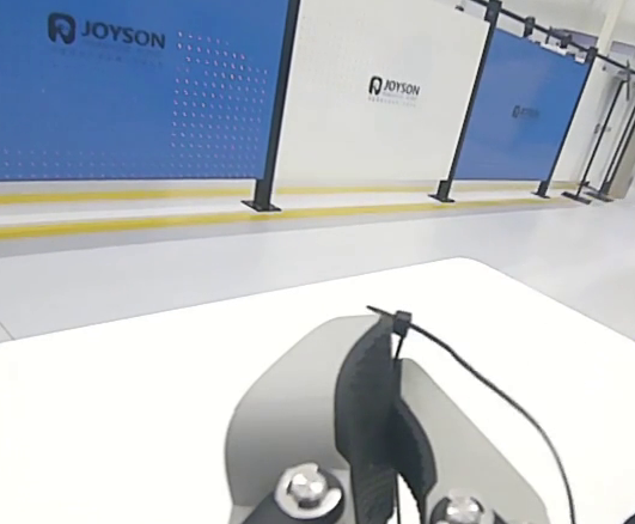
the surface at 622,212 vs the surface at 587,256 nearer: surface at 587,256
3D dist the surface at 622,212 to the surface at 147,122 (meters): 3.5
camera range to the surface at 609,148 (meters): 4.4
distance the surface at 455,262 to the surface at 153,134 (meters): 1.8
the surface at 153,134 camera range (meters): 2.3
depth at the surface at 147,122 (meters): 2.3
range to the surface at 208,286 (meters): 2.0
